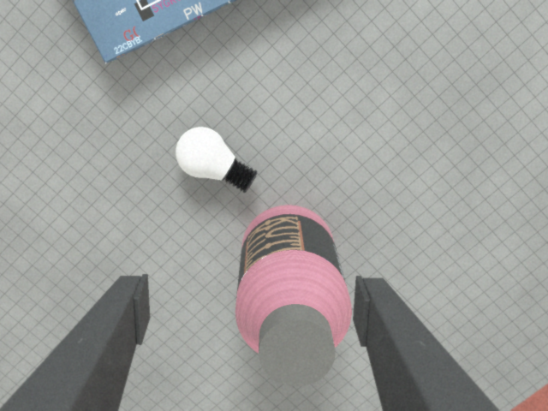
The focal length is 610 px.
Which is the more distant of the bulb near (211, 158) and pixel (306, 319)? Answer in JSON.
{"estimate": "bulb near (211, 158)"}
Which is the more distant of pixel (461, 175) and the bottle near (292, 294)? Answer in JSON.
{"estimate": "pixel (461, 175)"}
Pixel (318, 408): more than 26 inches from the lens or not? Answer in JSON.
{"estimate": false}
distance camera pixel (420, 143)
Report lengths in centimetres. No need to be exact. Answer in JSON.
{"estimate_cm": 33}
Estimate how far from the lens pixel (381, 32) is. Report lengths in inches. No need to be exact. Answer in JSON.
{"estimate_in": 12}
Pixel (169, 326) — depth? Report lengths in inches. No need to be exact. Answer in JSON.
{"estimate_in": 14}
